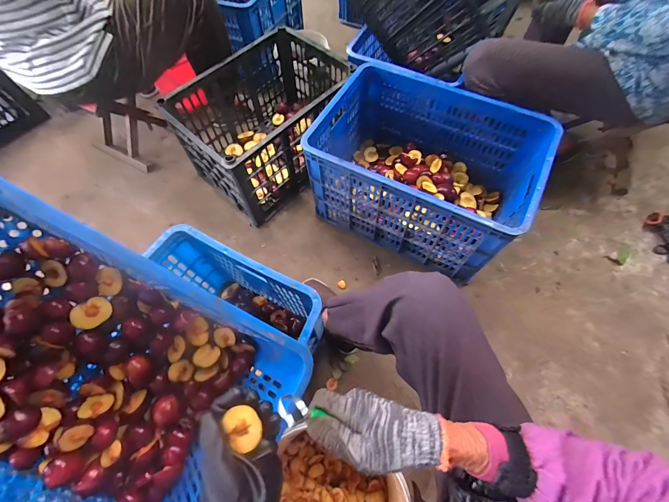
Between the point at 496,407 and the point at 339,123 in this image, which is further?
the point at 339,123

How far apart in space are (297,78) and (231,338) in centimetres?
94.2

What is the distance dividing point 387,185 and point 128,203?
91.1cm

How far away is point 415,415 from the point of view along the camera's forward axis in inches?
12.19

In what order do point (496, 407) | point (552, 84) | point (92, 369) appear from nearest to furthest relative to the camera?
point (496, 407) → point (92, 369) → point (552, 84)

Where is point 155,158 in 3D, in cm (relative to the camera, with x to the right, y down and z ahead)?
(-67.7, -35.2, 116.6)

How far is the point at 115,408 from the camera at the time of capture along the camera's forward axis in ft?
1.762

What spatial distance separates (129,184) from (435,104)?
3.441ft

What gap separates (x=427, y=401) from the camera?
421 mm

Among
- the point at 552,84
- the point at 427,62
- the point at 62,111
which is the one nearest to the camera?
the point at 552,84

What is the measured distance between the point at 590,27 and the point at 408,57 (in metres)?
0.477

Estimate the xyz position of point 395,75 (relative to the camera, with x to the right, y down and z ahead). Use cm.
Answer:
(17.2, -49.2, 86.3)

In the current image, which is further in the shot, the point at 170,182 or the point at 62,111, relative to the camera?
the point at 62,111

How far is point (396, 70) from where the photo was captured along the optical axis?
874 millimetres

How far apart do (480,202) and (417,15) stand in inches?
23.00

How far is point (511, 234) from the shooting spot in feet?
2.013

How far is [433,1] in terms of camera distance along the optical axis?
2.804 feet

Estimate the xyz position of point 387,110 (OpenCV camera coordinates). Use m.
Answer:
(0.171, -0.451, 0.988)

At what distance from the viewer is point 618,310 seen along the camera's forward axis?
2.741 ft

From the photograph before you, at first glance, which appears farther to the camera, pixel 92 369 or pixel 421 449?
pixel 92 369

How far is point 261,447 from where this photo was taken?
33.2 centimetres

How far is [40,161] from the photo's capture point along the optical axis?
1.106 m

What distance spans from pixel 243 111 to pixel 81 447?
1012mm
